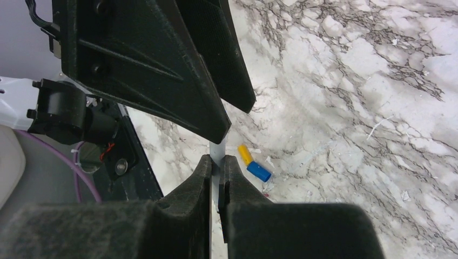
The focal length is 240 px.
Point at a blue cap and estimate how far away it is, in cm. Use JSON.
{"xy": [255, 168], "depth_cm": 31.6}
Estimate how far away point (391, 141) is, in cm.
27.2
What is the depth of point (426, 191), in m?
0.25
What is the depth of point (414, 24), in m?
0.29
